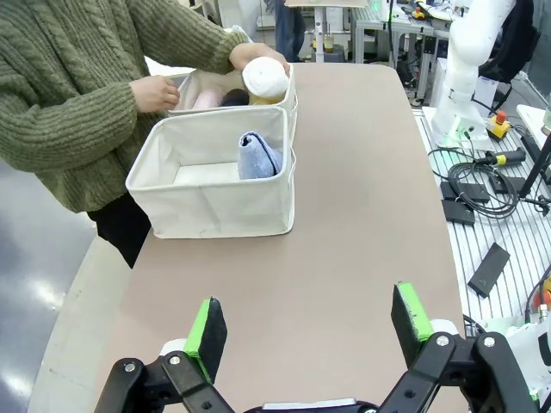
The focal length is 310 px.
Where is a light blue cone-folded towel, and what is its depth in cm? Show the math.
Location: (258, 154)
Endpoints: (260, 135), (260, 178)
Size in pixels = 178 - 135 = 43 px
Actual size: about 6.9 cm
Distance from the camera = focal length * actual size / size in pixels = 310 * 6.9 / 43 = 49.7 cm
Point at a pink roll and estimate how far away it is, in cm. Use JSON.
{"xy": [207, 99], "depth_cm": 78.2}
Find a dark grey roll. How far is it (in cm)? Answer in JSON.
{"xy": [232, 95], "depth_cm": 79.0}
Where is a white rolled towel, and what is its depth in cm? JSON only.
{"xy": [265, 78], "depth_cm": 63.5}
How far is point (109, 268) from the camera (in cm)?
163.8
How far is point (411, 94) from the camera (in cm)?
257.4
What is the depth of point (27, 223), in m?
1.978
